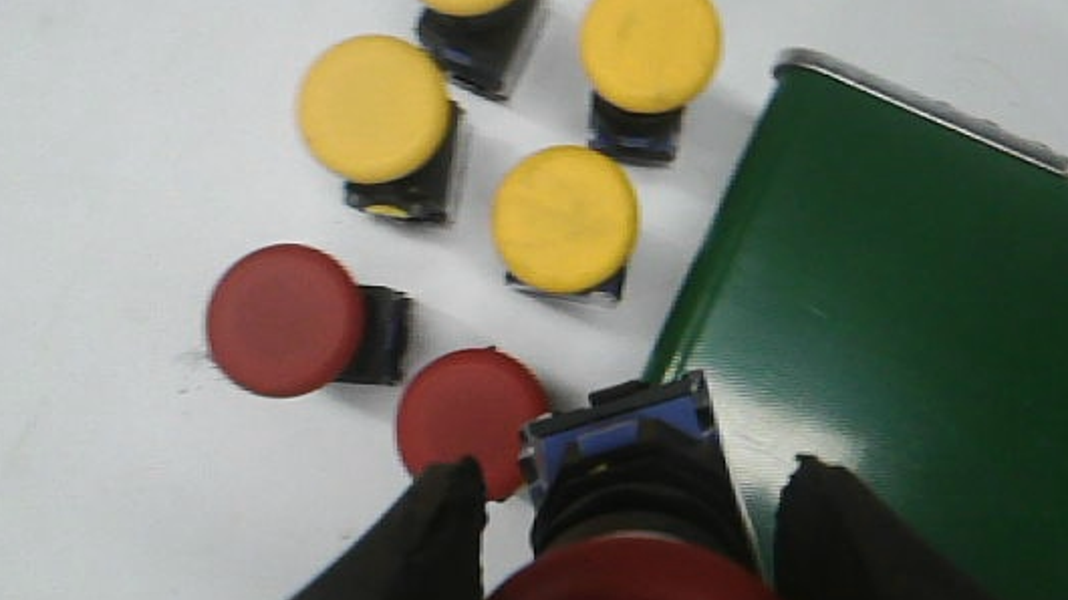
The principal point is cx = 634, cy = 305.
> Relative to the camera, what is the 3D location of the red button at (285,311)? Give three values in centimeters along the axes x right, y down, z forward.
(-8.6, 0.1, 24.5)
